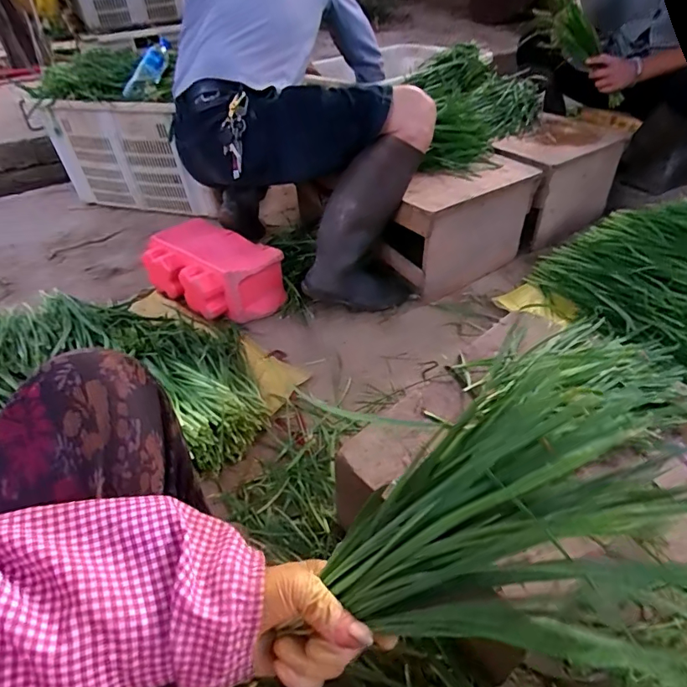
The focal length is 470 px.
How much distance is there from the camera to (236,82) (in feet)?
3.404

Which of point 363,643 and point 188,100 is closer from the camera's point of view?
point 363,643

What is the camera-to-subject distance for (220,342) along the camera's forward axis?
3.425ft

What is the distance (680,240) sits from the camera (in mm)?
1108

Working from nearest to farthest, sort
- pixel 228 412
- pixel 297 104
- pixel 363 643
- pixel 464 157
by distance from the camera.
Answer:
1. pixel 363 643
2. pixel 228 412
3. pixel 297 104
4. pixel 464 157

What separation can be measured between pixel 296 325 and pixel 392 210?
0.345 metres

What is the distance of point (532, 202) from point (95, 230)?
4.255 ft

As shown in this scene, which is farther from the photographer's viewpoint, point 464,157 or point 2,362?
point 464,157

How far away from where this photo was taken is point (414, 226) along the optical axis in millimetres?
1041

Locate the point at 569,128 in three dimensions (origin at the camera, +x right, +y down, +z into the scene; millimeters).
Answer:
(661, -629, 1389)

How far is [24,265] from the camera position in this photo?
1.330 m

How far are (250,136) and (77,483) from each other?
0.851 metres

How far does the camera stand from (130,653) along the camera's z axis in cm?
29.0

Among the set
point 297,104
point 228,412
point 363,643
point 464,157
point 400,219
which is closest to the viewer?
point 363,643

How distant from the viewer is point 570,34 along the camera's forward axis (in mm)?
1293

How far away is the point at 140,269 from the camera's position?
4.208ft

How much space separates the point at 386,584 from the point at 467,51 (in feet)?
5.555

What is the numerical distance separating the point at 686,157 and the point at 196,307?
1.545 m

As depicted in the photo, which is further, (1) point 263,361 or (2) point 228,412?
(1) point 263,361

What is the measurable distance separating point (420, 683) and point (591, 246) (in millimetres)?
1044

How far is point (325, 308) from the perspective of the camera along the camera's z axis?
113.8cm

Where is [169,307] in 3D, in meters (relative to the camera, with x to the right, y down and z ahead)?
(-0.414, -0.087, 1.131)

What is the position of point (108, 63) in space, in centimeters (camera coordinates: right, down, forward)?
(-68.2, -81.3, 137.7)
